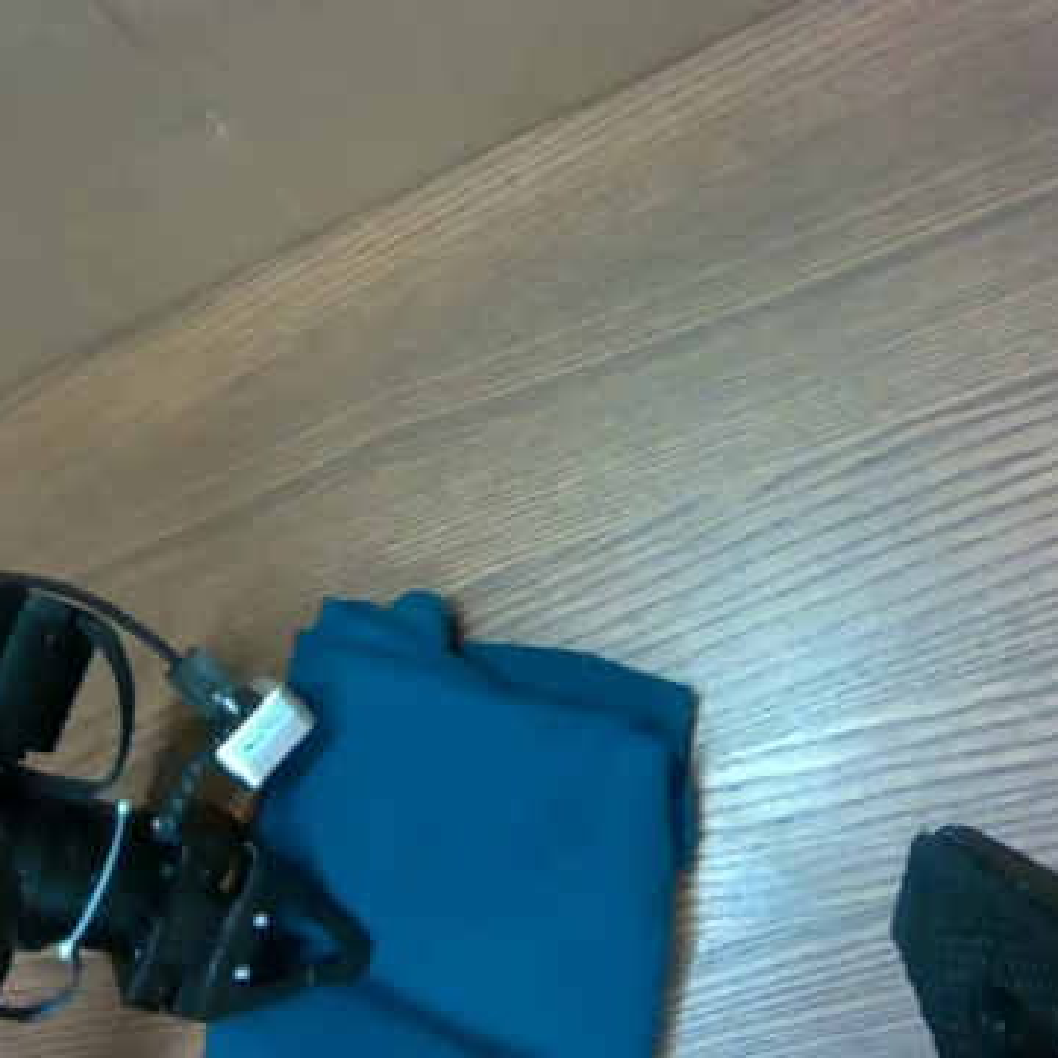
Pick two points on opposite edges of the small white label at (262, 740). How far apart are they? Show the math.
Actual size ~ 4.1 cm
Edge pixels: (231, 775), (298, 701)
Size in pixels = sqrt((298 - 231)**2 + (775 - 701)**2) = 100 px
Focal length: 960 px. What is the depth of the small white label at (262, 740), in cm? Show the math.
Depth = focal length * actual size / size in pixels = 960 * 4.1 / 100 = 39.4 cm
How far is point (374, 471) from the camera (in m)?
0.54
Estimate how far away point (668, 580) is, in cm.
45.8
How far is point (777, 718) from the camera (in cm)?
42.1
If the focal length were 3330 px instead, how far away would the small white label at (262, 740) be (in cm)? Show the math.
Depth = focal length * actual size / size in pixels = 3330 * 4.1 / 100 = 136.5 cm
